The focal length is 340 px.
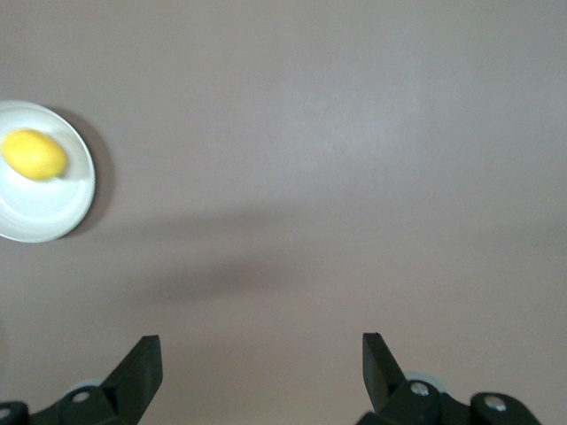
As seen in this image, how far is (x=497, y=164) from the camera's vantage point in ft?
1.66

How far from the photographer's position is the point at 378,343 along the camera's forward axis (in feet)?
0.44

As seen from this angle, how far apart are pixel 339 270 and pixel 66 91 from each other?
48.3 cm

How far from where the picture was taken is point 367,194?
1.682 feet

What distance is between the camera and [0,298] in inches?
21.16

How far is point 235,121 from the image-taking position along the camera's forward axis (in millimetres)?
500

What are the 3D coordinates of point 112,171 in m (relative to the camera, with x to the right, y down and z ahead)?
(-0.258, -0.064, 0.510)

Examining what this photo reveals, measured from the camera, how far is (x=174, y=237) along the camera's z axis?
20.59 inches

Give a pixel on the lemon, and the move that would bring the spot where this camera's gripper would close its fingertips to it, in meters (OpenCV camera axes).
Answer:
[34, 153], offset (-0.321, -0.140, 0.285)

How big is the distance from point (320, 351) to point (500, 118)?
445 millimetres

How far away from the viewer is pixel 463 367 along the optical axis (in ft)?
1.80

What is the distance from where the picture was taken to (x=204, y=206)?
0.52 metres

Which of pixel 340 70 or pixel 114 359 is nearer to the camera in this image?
pixel 340 70

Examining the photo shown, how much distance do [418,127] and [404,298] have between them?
26.2cm

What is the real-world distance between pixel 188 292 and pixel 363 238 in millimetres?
284

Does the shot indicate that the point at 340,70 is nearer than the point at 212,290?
Yes

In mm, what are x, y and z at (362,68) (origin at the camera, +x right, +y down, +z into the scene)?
(110, -208, 489)
